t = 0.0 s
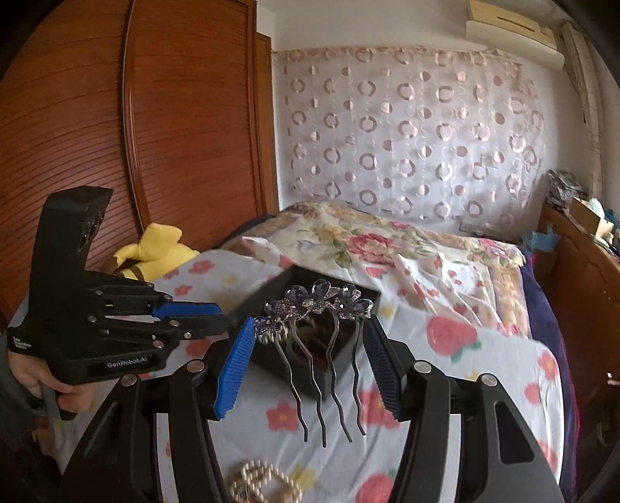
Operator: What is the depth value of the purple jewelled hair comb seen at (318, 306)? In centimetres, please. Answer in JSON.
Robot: {"estimate_cm": 12.6}
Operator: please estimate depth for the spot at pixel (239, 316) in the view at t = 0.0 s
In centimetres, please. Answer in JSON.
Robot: {"estimate_cm": 25.1}
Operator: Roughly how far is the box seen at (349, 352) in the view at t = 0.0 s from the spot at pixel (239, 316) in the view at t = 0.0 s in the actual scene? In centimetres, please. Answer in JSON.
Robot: {"estimate_cm": 12.4}
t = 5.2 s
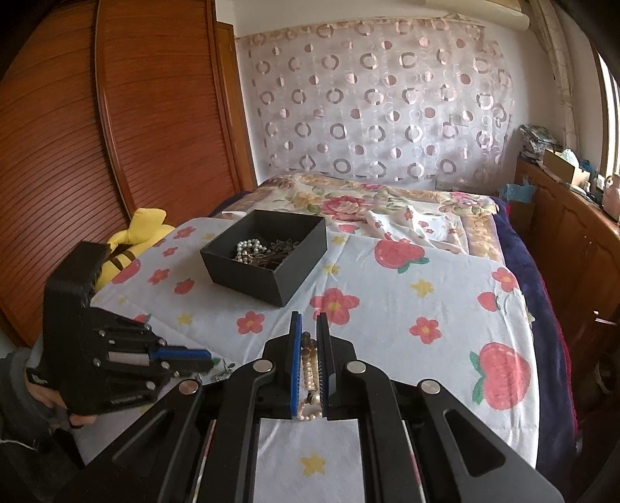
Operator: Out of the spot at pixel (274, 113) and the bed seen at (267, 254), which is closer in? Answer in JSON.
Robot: {"estimate": "bed seen at (267, 254)"}
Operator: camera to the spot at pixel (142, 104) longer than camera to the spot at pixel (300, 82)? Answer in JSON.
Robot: {"estimate": false}
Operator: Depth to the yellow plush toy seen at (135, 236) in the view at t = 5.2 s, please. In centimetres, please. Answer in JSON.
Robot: {"estimate_cm": 62.6}
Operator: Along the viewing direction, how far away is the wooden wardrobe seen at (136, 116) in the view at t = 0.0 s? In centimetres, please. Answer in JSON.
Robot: {"estimate_cm": 55.4}
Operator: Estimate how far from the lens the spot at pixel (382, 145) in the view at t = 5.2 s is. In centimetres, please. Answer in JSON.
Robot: {"estimate_cm": 173.4}
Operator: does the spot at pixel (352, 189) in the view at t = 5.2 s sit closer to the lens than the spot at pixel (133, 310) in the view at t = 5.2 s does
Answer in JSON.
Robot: {"estimate": false}
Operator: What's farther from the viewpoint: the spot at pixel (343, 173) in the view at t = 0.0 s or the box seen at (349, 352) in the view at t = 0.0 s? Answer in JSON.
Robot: {"estimate": "spot at pixel (343, 173) in the view at t = 0.0 s"}
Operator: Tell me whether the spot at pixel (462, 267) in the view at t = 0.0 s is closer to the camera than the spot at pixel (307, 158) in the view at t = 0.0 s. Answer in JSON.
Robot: {"estimate": true}
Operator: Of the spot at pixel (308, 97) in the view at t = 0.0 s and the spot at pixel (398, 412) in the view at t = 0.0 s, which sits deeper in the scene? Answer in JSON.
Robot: {"estimate": "spot at pixel (308, 97) in the view at t = 0.0 s"}
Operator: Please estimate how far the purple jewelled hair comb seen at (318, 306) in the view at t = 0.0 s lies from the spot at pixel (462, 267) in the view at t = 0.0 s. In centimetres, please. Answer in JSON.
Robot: {"estimate_cm": 98.0}
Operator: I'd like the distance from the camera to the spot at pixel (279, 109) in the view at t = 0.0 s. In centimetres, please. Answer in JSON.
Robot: {"estimate_cm": 190.7}
